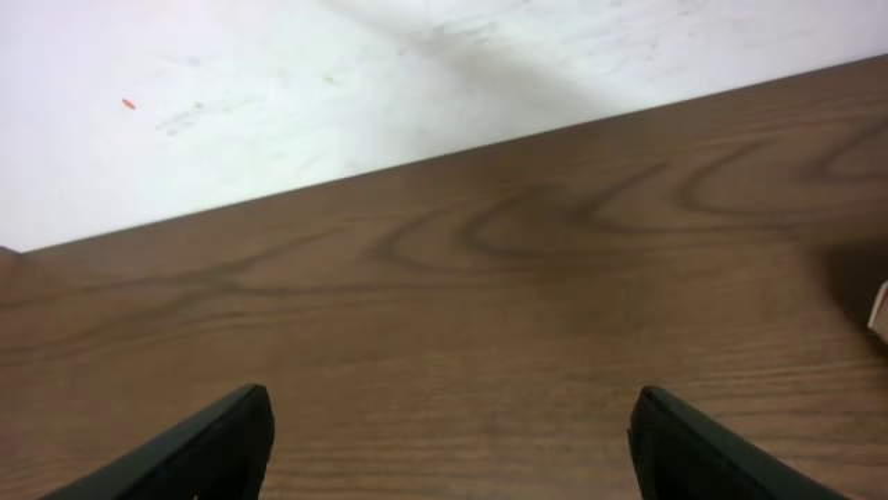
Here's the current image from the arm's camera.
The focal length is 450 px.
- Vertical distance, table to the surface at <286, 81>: 144 millimetres.
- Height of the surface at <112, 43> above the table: 218 millimetres.
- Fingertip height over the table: 296 millimetres.
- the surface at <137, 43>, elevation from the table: 213 millimetres.
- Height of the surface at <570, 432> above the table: 0 millimetres.
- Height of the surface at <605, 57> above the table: 78 millimetres.
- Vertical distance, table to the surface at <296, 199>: 0 millimetres.
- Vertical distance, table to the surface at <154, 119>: 145 millimetres.
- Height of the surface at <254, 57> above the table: 174 millimetres.
